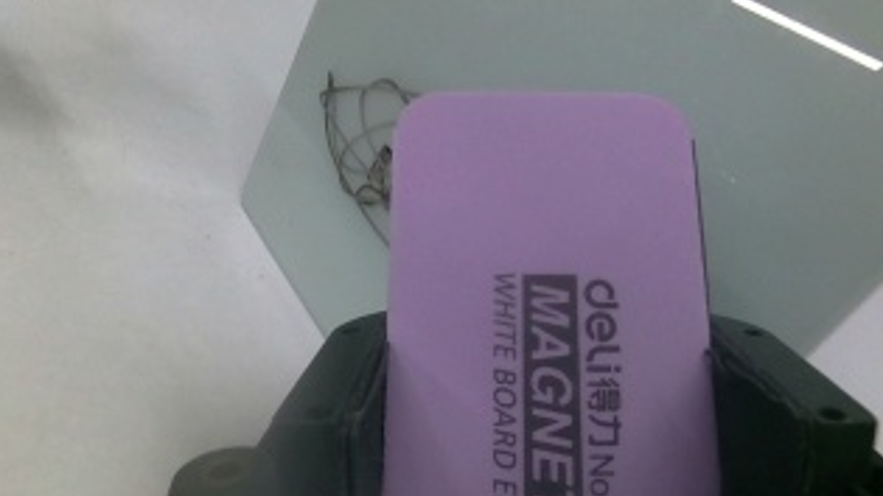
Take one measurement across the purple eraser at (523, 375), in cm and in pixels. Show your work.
Physical span: about 4.4 cm
Edge pixels: (391, 375), (707, 375)
Span in pixels = 707 - 391 = 316 px
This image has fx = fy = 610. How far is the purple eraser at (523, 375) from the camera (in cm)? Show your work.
Distance from the camera = focal length * physical span / span in pixels = 610 * 4.4 / 316 = 8.5 cm
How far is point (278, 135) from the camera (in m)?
0.252
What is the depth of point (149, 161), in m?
0.281
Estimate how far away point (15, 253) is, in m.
0.228
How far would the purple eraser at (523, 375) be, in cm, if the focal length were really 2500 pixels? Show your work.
Distance from the camera = focal length * physical span / span in pixels = 2500 * 4.4 / 316 = 34.8 cm
